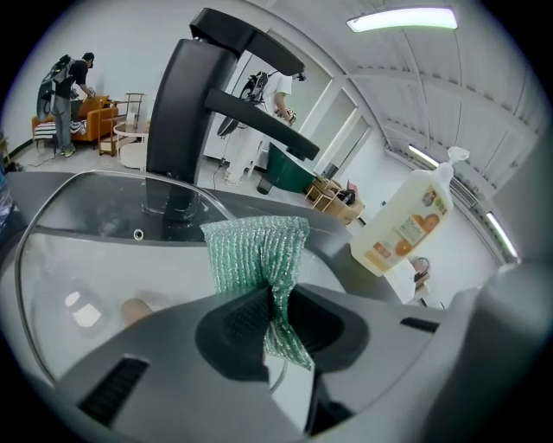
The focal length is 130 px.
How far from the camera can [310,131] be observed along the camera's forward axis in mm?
2529

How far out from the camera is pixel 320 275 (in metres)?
0.189

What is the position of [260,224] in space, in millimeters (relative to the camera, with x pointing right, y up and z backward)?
(-13, -3, -99)

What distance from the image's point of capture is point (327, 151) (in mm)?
3029

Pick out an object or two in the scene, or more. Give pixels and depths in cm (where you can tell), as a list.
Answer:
- cloth [254,251]: 9.5 cm
- lid [79,260]

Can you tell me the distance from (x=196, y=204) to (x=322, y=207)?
8.623 feet

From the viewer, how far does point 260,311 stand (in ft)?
0.253

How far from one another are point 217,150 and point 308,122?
1.996m

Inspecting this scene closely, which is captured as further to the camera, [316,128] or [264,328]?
[316,128]

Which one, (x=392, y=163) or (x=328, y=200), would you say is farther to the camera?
(x=392, y=163)

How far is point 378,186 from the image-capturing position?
12.201ft

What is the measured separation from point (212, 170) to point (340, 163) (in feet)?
11.182

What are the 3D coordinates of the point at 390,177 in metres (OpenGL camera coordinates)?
(3.732, 1.408, -3.411)

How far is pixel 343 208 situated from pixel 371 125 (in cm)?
285.5

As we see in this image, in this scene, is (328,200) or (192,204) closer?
(192,204)

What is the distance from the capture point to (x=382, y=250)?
205mm

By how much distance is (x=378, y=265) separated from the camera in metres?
0.216

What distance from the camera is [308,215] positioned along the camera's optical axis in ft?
0.932
